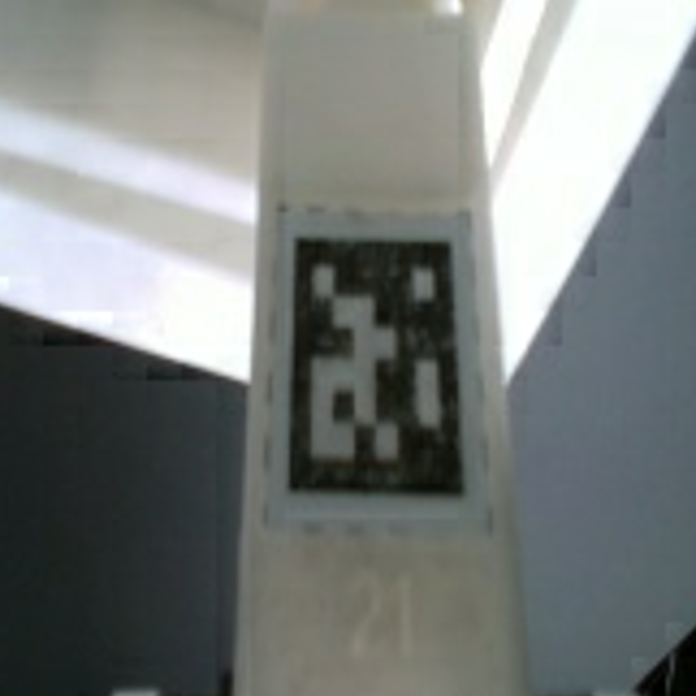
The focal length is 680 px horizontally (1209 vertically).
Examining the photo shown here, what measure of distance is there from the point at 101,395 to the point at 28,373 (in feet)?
0.068

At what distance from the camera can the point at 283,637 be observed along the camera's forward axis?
0.227ft

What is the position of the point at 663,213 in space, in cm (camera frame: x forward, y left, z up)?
(17.3, -7.8, 1.9)

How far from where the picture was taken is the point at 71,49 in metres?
0.130

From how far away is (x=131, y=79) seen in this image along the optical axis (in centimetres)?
13.1

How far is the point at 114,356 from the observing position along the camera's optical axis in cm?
19.4

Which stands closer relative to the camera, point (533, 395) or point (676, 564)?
point (533, 395)

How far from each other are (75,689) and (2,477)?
0.339ft

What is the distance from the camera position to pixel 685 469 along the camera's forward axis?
0.231 m

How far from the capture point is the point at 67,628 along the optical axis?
27.6 cm

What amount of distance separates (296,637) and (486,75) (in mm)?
71

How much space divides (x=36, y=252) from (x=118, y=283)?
16 millimetres

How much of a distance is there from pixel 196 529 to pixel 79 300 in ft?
0.360

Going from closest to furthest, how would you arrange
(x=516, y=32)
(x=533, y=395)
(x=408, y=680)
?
(x=408, y=680) < (x=516, y=32) < (x=533, y=395)

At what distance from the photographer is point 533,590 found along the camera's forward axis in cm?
26.6

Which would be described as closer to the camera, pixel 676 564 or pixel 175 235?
pixel 175 235

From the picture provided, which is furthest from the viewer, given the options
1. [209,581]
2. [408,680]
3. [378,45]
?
[209,581]

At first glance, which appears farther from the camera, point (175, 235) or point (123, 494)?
point (123, 494)

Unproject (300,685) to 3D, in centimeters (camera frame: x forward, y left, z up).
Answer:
(6.8, 0.5, -1.9)

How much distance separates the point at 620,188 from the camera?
0.168 m

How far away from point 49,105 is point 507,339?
3.74 inches

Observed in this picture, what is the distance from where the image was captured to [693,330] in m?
0.197

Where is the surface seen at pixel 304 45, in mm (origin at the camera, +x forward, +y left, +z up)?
(89, 6, 22)
